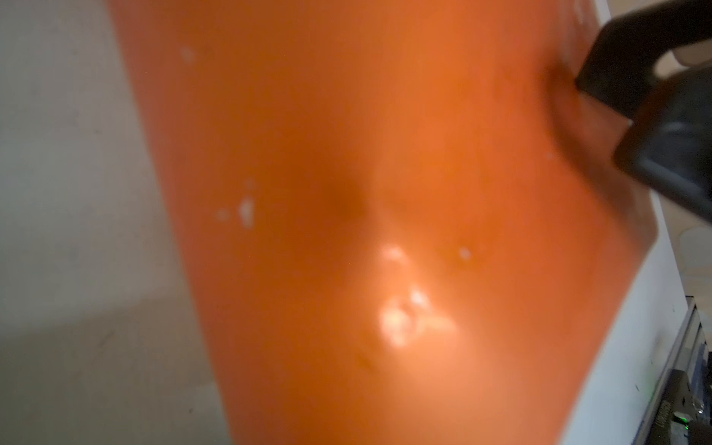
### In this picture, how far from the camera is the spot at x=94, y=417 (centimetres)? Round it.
7 centimetres

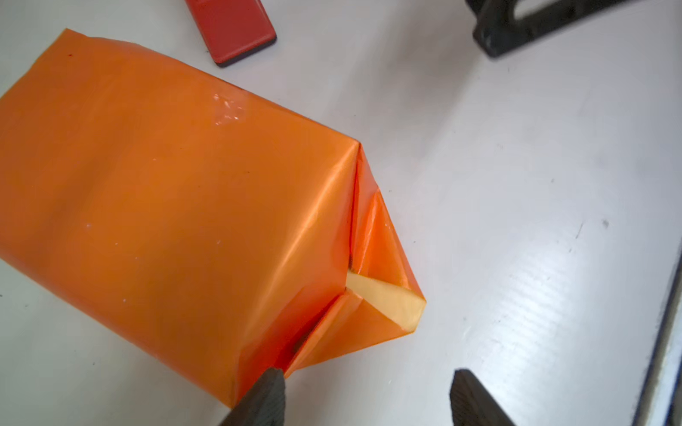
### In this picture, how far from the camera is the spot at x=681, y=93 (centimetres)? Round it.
21 centimetres

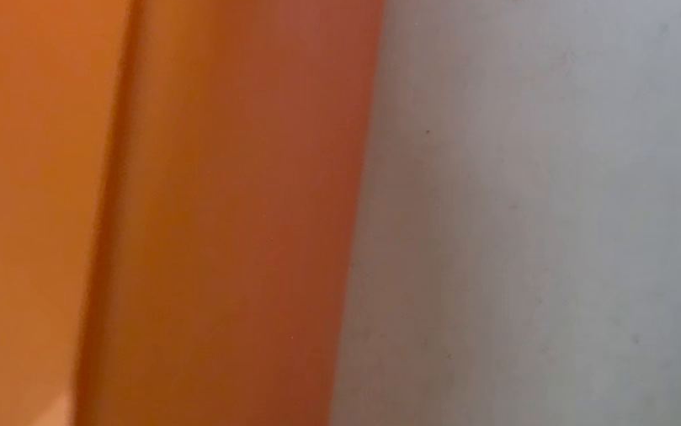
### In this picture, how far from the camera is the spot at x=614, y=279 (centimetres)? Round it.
11 centimetres

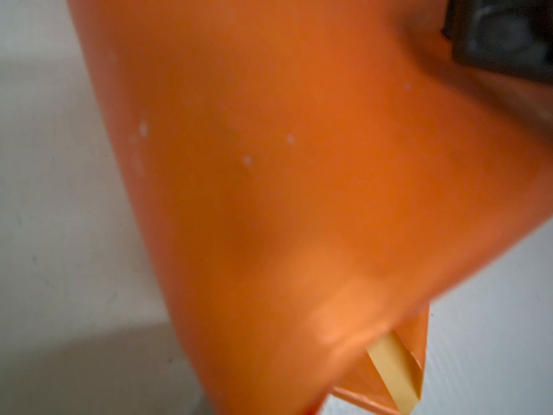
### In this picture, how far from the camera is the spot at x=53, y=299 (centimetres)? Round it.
8 centimetres

